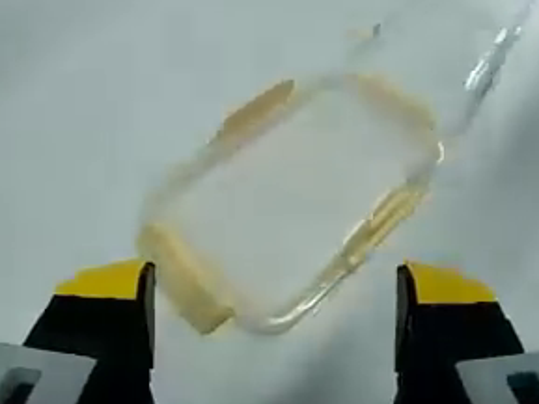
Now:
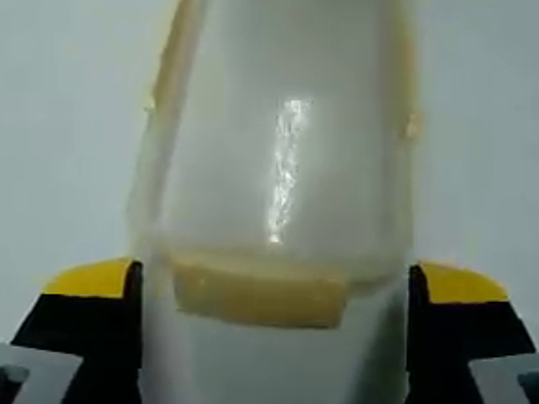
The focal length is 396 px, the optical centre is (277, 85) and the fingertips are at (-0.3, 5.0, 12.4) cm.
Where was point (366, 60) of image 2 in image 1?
[367, 201]
